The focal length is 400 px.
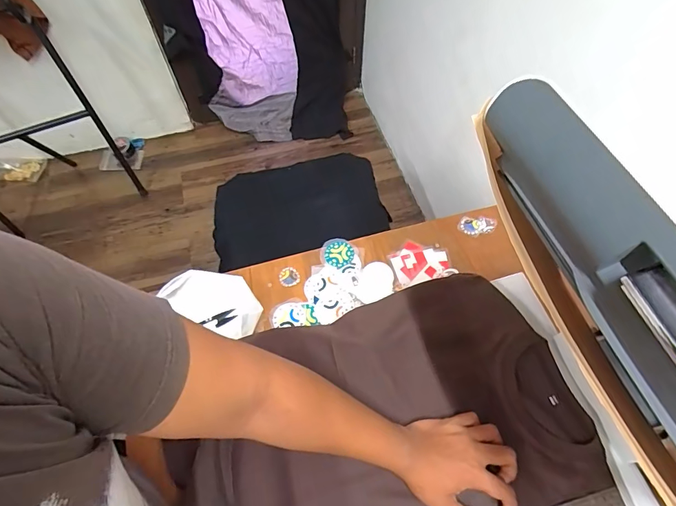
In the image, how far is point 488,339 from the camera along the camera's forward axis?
1.962 feet

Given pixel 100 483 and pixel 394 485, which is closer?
pixel 100 483

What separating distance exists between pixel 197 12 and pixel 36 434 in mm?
1760

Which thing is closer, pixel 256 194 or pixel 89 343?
pixel 89 343

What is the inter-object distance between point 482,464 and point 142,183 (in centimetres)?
185.6

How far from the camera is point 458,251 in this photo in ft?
2.70

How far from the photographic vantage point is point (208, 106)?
2005mm

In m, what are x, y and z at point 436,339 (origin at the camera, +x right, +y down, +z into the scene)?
(0.146, 0.128, 0.595)

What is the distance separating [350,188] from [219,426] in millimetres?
885

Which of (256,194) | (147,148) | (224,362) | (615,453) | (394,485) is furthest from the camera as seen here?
(147,148)

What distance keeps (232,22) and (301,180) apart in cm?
98.7

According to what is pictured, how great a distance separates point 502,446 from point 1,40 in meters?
1.97

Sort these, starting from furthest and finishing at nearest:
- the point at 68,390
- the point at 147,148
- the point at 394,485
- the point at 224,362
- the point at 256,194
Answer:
the point at 147,148
the point at 256,194
the point at 394,485
the point at 224,362
the point at 68,390

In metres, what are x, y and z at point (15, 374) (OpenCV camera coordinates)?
(-0.168, 0.063, 0.209)

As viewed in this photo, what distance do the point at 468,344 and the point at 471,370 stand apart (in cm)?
3.7

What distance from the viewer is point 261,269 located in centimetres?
79.4

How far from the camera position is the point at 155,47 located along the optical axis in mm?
1630

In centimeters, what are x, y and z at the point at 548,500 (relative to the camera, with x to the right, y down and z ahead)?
(26.6, 31.3, 50.9)

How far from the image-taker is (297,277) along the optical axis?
2.518 feet

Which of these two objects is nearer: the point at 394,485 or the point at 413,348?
the point at 394,485

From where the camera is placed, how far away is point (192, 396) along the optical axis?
1.068ft

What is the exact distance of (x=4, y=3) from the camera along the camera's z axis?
3.762ft

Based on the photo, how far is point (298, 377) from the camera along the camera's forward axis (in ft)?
1.30
